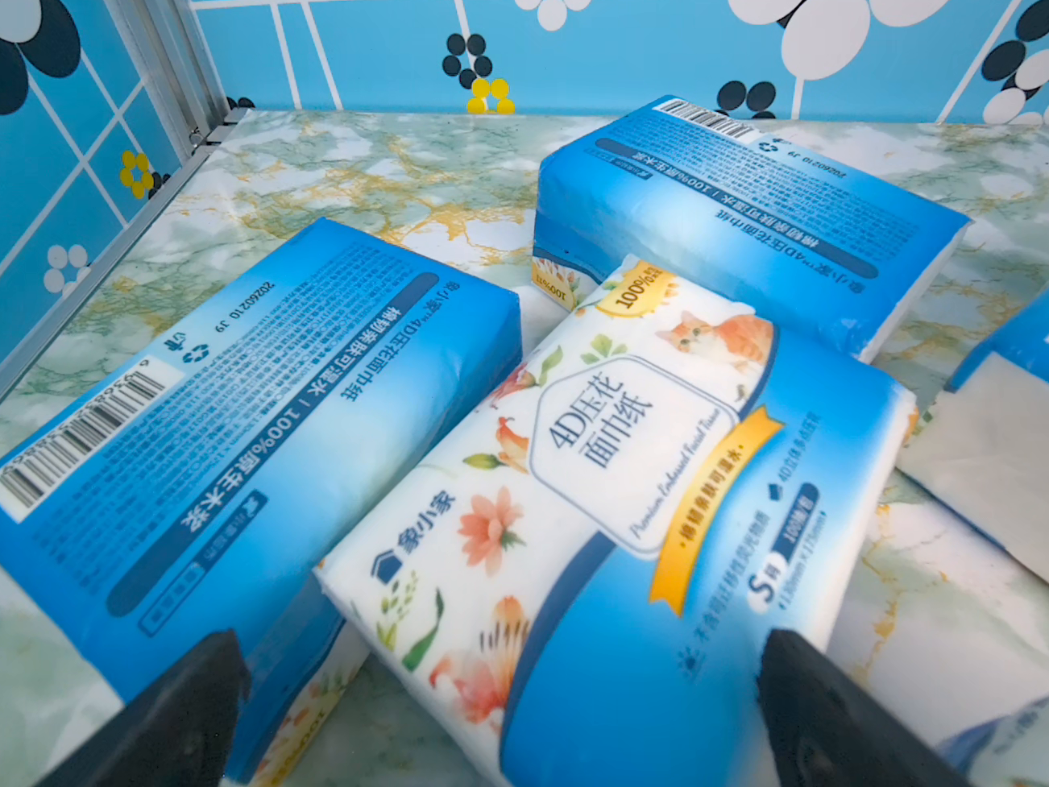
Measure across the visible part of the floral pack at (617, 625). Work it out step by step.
Real span ≈ 13.2 cm
Opposite edges: (477, 765), (874, 369)
Apparent span = √((874 − 477)² + (765 − 369)²) = 561 px
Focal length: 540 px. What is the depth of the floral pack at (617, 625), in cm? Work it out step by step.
Distance from the camera = focal length × real span / apparent span = 540 × 13.2 / 561 = 12.7 cm
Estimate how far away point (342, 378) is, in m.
0.147
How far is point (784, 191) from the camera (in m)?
0.197
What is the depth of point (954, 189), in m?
0.319
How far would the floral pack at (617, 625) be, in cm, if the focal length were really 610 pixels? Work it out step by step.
Distance from the camera = focal length × real span / apparent span = 610 × 13.2 / 561 = 14.4 cm
